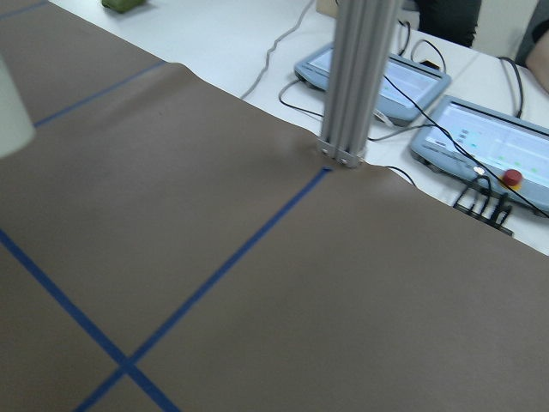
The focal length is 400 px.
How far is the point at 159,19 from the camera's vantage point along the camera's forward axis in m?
1.108

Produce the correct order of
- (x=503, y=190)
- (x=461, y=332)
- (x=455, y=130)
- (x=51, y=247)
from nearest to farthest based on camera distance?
(x=461, y=332)
(x=51, y=247)
(x=503, y=190)
(x=455, y=130)

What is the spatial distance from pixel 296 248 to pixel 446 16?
1.066m

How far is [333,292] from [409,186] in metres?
0.205

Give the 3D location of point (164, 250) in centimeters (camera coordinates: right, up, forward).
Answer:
(-13.1, -5.3, 46.5)

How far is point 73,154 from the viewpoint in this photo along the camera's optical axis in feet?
1.875

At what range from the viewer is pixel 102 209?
503mm

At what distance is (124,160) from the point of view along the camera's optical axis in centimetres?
56.6

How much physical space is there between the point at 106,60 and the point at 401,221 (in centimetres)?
61.2

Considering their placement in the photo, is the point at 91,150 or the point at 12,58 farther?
the point at 12,58

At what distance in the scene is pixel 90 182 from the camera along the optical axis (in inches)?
21.06

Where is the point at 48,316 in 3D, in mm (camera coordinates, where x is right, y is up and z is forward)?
(-233, -114, 406)

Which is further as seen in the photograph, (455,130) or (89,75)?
(455,130)

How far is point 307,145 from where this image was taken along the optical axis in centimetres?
60.0

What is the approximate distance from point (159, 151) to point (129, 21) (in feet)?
2.299

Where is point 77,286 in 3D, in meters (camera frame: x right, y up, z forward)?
(-0.215, -0.089, 0.430)

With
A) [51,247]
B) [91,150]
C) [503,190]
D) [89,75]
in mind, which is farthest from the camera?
[89,75]

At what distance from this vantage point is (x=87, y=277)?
437mm

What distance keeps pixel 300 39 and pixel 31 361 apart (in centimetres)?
95.0

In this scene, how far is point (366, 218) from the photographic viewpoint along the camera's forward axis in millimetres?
509

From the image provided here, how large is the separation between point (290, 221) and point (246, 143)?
0.162 metres

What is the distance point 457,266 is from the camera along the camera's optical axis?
465mm

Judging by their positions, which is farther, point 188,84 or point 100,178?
point 188,84
